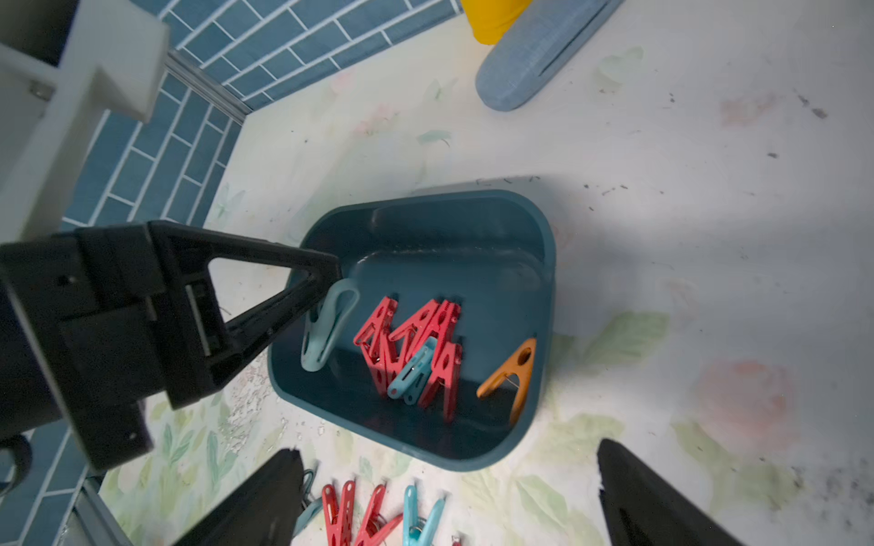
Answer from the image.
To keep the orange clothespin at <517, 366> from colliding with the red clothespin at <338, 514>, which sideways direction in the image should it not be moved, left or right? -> left
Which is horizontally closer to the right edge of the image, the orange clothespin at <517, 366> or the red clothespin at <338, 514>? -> the orange clothespin
